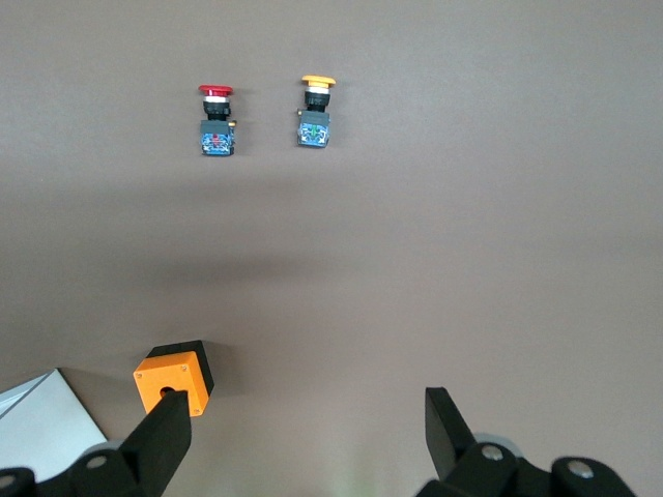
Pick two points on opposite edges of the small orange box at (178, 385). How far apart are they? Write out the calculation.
True size ≈ 8.1 cm
Edge pixels: (139, 392), (204, 381)
Apparent size = √((204 − 139)² + (392 − 381)²) = 66 px
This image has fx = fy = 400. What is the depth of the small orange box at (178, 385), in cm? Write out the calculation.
Depth = focal length × true size ÷ apparent size = 400 × 8.1 ÷ 66 = 49.1 cm
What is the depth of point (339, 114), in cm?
48.6
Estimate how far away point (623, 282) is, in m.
0.555
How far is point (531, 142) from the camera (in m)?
0.501
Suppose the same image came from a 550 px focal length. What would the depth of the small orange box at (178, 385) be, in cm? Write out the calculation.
Depth = focal length × true size ÷ apparent size = 550 × 8.1 ÷ 66 = 67.5 cm
